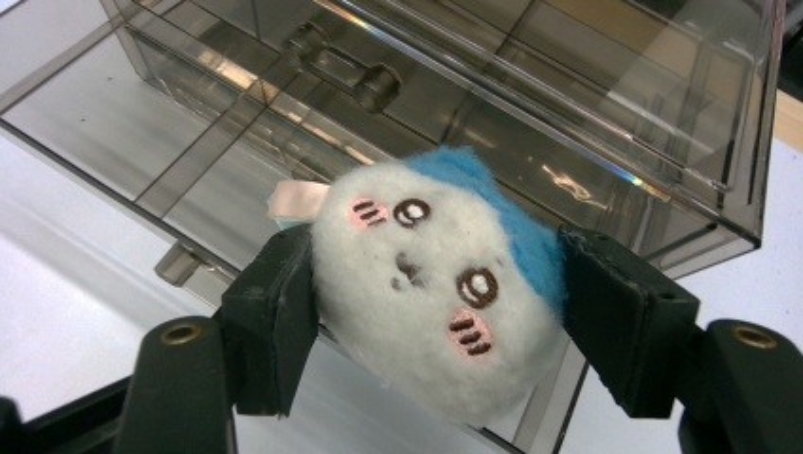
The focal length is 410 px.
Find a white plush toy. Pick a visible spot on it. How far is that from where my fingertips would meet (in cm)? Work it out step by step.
Where the fingertips would meet: pixel (433, 250), depth ≈ 11.2 cm
White plush toy: pixel (438, 263), depth ≈ 7.0 cm
Forward = object depth - fingertip depth = 7.0 - 11.2 = -4.2 cm
Right of the fingertips ≈ -0.3 cm
Down from the fingertips ≈ 0.0 cm
Straight-line distance = √(forward² + right² + down²) = √((-4.2)² + (-0.3)² + 0.0²) = 4.2 cm
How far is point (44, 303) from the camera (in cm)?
15.6
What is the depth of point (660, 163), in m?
0.10
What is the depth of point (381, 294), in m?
0.07
